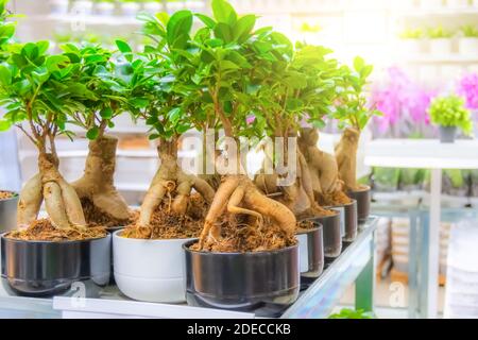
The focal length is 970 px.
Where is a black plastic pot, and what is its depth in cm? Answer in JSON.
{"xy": [243, 279], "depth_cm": 126.8}
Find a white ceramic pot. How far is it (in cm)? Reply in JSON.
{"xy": [149, 269], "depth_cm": 135.6}
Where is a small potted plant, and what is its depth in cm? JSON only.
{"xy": [170, 181], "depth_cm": 144.9}
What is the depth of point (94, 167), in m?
1.580
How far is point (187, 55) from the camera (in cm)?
125.4
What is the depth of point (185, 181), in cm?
146.6
